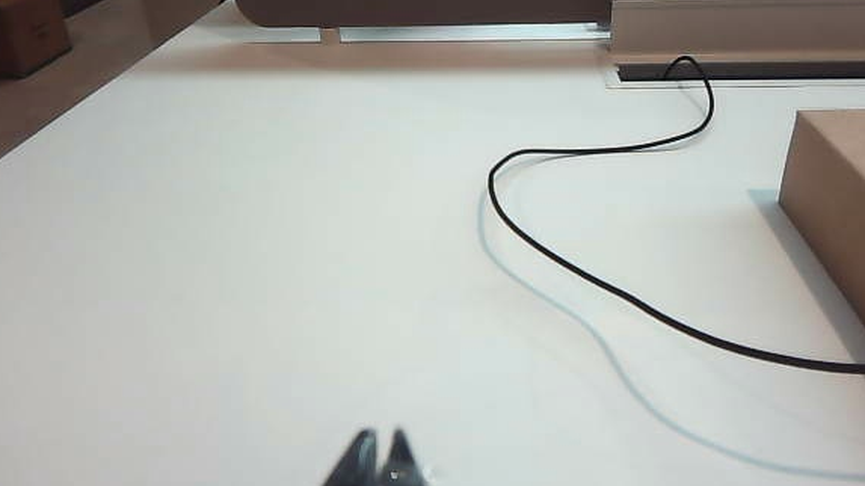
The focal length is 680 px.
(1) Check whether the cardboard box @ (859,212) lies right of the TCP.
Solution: Yep.
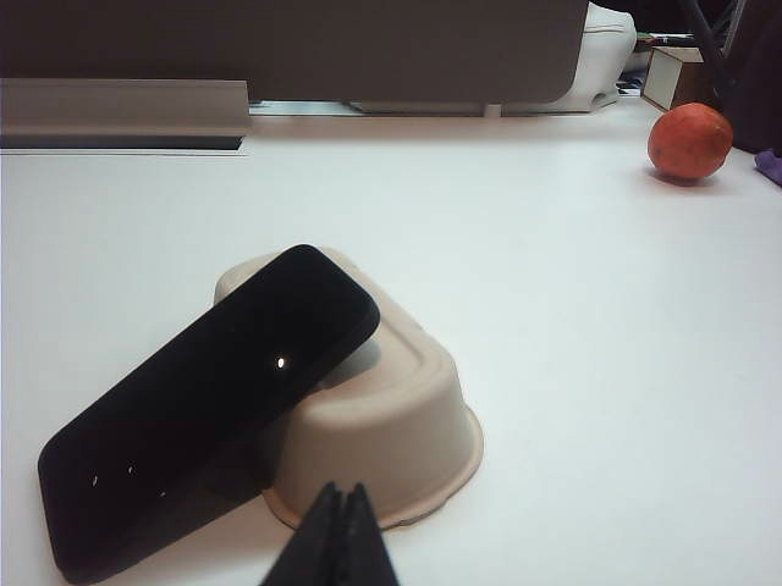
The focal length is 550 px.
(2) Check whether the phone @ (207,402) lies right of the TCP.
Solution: Nope.
